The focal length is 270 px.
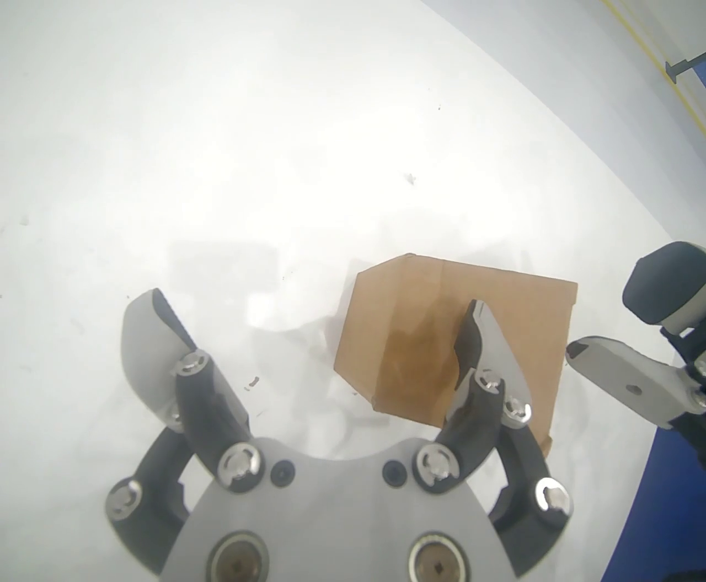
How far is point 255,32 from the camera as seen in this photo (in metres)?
0.20

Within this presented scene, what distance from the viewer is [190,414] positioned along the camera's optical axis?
7.0cm

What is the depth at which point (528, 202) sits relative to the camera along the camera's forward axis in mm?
263

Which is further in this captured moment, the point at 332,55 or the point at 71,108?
the point at 332,55

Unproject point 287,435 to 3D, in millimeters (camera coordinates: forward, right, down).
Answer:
(191, -41, 106)

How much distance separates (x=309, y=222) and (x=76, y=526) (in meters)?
0.26

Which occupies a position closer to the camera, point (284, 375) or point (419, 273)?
point (419, 273)

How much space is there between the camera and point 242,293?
0.19 meters

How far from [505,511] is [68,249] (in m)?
0.25

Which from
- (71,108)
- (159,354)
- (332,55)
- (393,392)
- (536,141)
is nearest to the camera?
(159,354)

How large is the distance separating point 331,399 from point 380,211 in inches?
6.12

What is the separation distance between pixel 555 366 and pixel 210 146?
253 millimetres

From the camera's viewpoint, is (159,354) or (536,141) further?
(536,141)

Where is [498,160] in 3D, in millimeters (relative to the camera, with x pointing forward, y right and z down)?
(255, 155, -130)

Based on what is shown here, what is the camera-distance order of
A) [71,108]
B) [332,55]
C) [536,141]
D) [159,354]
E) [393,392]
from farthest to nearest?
[536,141]
[332,55]
[71,108]
[393,392]
[159,354]

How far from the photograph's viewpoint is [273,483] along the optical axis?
0.06 m

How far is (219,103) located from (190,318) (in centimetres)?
15.8

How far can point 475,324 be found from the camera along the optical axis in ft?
0.35

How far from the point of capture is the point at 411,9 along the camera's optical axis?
9.33 inches

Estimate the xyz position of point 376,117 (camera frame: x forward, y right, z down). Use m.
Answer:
(0.222, 0.029, -0.149)

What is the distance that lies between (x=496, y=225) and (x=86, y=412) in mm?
355

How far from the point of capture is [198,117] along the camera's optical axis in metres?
0.18

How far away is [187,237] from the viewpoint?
0.18 m
